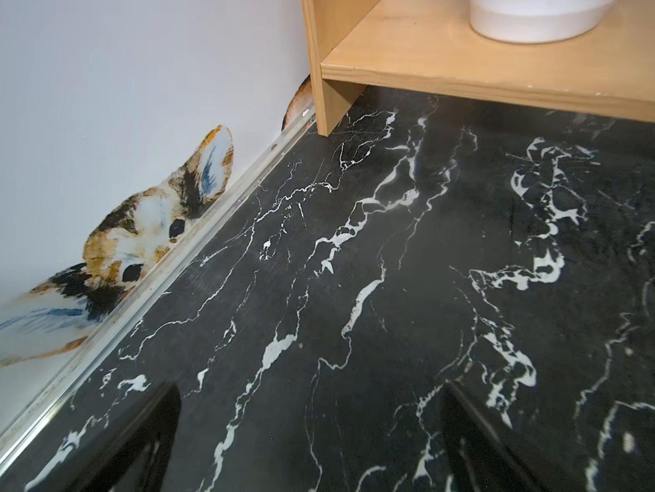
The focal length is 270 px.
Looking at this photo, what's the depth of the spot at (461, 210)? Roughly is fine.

0.23 meters.

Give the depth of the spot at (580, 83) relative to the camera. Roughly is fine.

0.18 meters.

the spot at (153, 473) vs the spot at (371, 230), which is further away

The spot at (371, 230).

